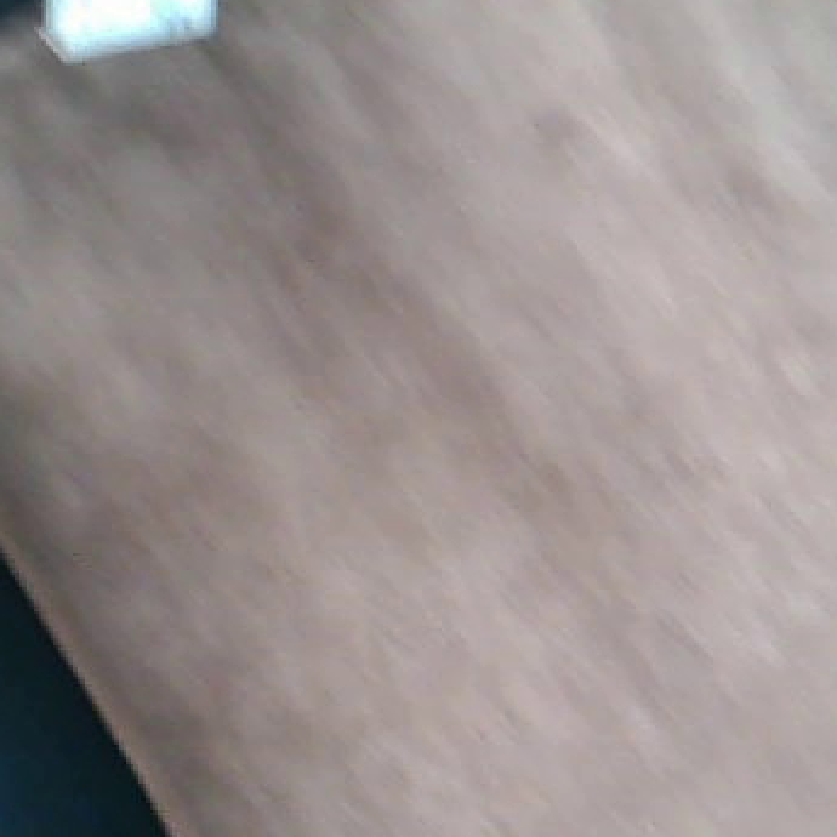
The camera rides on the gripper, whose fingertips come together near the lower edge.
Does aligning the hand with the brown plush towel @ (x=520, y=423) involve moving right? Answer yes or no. yes
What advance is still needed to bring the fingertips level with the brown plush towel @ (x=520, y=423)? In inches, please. 5.5 inches
